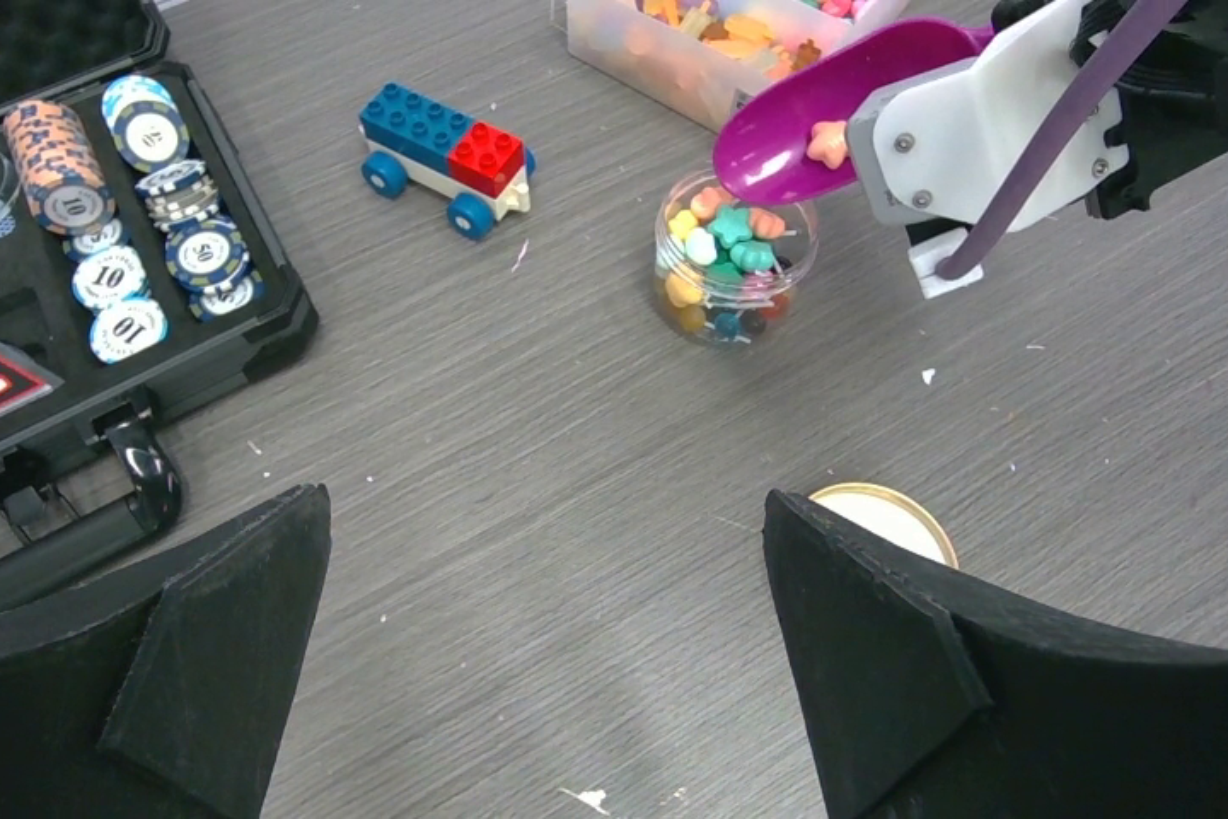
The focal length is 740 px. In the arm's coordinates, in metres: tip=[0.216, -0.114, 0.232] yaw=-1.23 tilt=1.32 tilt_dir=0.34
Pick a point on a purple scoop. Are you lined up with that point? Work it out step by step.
Purple scoop: pixel (766, 171)
Going straight down, the gripper lands at: (565, 654)
Error right in the picture: about 0.099 m
Error up in the picture: about 0.205 m
Picture right, in the arm's axes = (cos(yaw), sin(yaw)) = (cos(-1.23), sin(-1.23)) = (0.334, -0.942)
Picture up, in the arm's axes = (-sin(yaw), cos(yaw)) = (0.942, 0.334)
Move = error right * picture right + error up * picture up = 0.099 * (0.334, -0.942) + 0.205 * (0.942, 0.334) = (0.226, -0.025) m
Target = tip + move = (0.216, -0.114) + (0.226, -0.025) = (0.442, -0.139) m
Distance to move = sqrt(0.226^2 + (-0.025)^2) = 0.227 m
Lined up (within 0.02 m)? 0.227 >= 0.02, so no
